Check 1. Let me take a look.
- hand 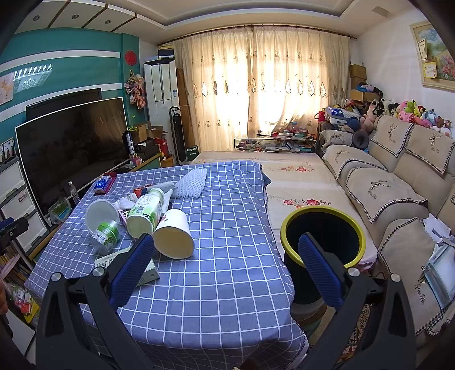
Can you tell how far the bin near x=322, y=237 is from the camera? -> 0.46 m
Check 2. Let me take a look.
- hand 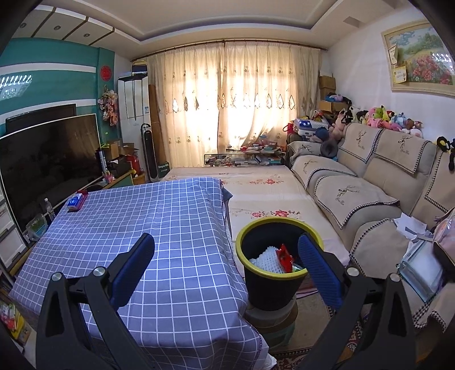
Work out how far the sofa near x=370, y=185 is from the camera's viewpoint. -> 1.08 m
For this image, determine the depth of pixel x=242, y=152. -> 2.75 m
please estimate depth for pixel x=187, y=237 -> 0.39 m
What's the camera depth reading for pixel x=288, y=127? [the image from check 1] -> 2.60 m
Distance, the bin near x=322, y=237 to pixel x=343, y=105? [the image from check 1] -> 2.69 m
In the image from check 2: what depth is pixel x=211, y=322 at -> 0.20 m
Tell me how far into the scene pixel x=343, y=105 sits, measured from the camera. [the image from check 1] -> 2.10 m
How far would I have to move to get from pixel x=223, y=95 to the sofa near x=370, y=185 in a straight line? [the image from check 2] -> 2.47 m
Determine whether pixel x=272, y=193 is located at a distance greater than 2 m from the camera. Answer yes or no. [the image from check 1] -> no
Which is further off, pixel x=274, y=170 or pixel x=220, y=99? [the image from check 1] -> pixel x=220, y=99
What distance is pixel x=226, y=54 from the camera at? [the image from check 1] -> 2.27 m
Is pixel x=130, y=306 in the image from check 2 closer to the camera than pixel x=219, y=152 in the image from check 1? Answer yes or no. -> yes
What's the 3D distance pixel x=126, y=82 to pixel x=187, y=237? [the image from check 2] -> 2.80 m
